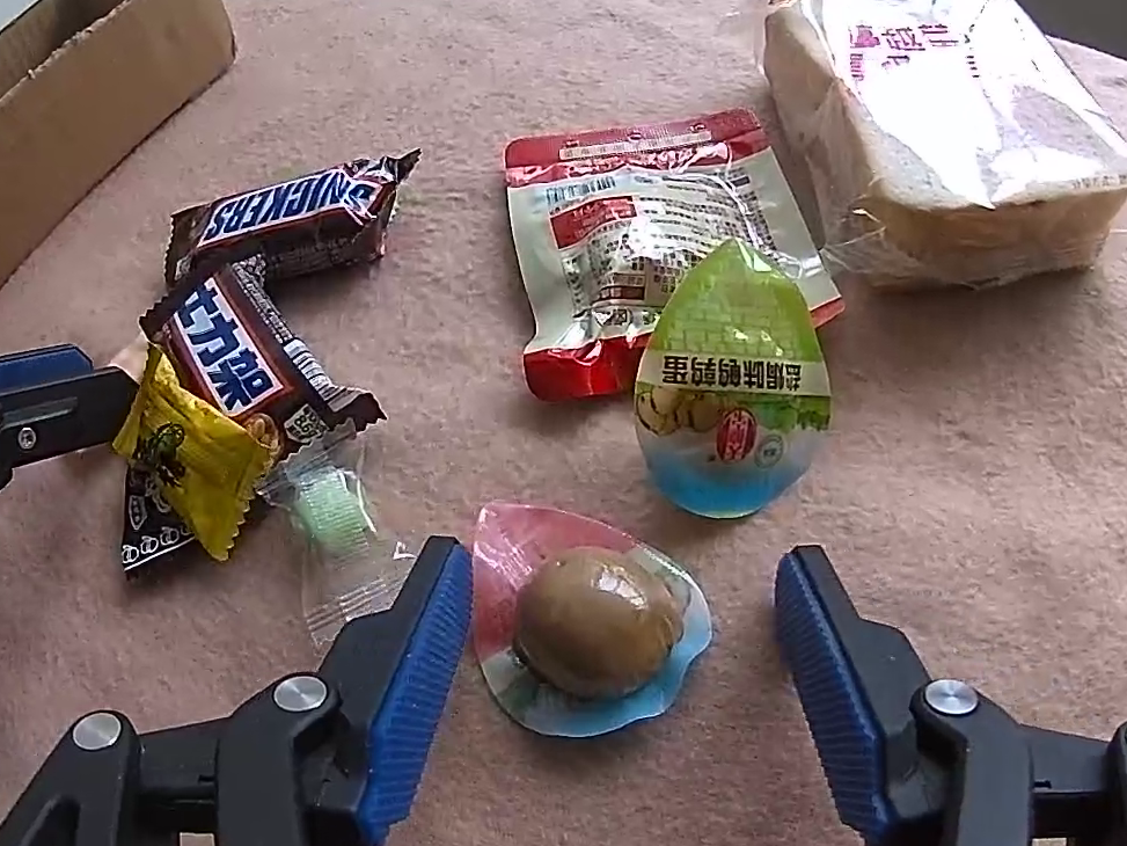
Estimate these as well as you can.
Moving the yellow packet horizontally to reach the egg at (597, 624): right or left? right
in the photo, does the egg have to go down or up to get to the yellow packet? up
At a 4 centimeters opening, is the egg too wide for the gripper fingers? No.
